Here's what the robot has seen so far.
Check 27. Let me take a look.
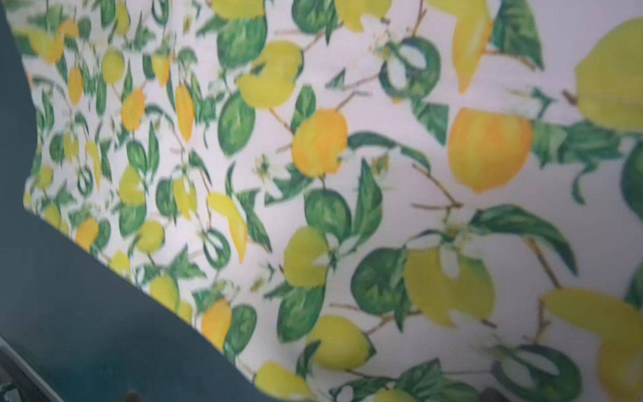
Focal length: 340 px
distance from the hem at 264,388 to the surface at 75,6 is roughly 239 mm
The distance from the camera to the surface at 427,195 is 105 mm.
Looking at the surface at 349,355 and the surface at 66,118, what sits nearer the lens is the surface at 349,355.
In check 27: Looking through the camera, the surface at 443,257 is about 104 mm away.
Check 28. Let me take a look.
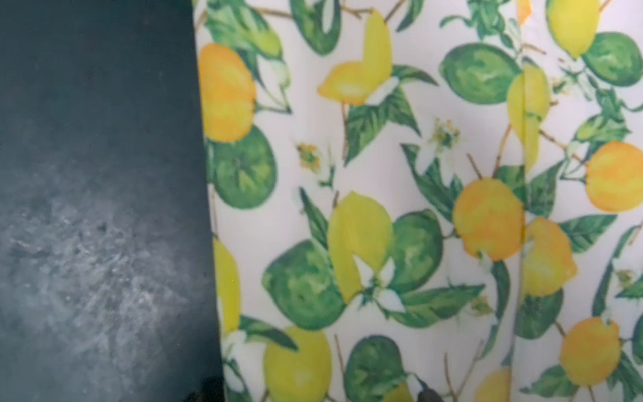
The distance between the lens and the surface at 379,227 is 100 mm.
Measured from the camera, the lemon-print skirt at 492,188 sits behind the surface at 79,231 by 21 mm.
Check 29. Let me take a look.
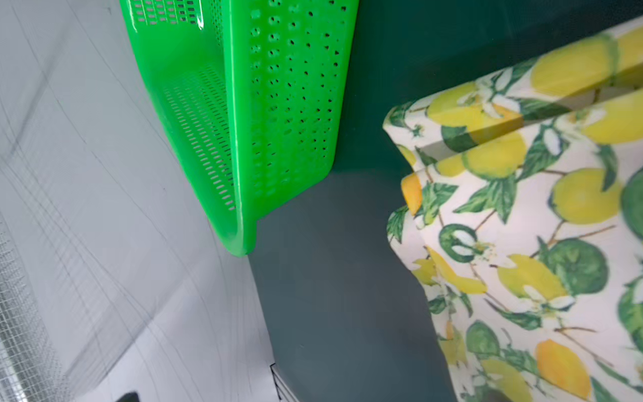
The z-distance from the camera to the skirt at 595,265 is 121 mm.
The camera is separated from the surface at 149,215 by 590 mm.
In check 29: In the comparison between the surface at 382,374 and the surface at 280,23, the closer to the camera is the surface at 280,23.
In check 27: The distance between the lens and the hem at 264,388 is 138 mm.
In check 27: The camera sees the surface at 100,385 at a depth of 224 mm.
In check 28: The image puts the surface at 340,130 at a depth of 100 mm.
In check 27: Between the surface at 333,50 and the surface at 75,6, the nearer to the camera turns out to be the surface at 333,50.
